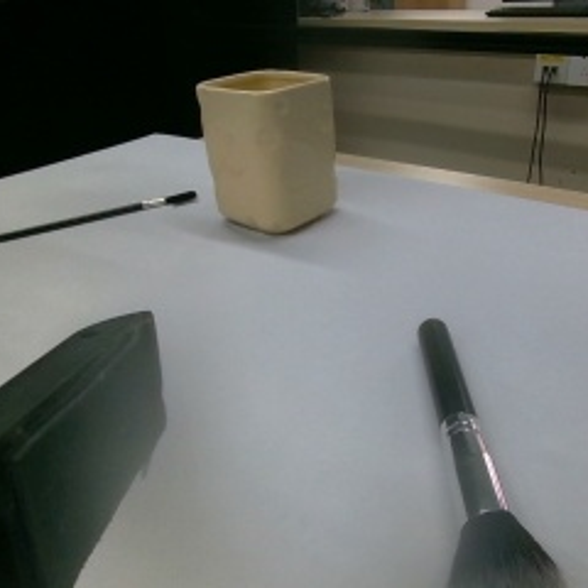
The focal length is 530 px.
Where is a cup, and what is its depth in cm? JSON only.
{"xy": [270, 148], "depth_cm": 37.5}
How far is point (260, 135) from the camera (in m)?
0.370
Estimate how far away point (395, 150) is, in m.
1.748
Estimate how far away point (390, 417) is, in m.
0.242
